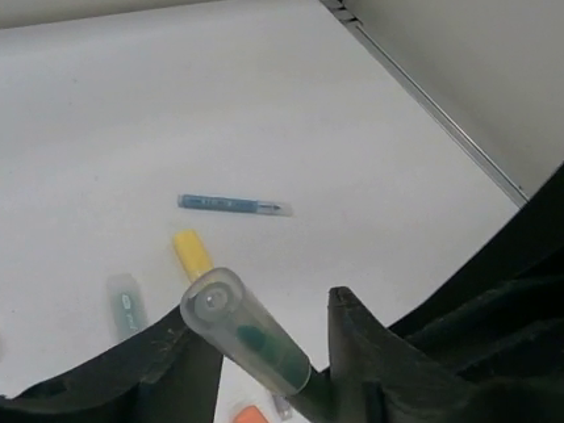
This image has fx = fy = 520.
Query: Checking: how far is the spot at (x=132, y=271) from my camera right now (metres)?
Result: 0.448 m
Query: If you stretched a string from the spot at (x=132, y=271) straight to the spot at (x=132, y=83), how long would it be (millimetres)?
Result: 236 mm
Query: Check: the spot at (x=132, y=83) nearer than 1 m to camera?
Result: Yes
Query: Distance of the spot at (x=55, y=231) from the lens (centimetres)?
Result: 44.4 cm
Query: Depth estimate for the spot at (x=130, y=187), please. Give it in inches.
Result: 19.6 in
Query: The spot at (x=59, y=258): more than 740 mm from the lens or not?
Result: No
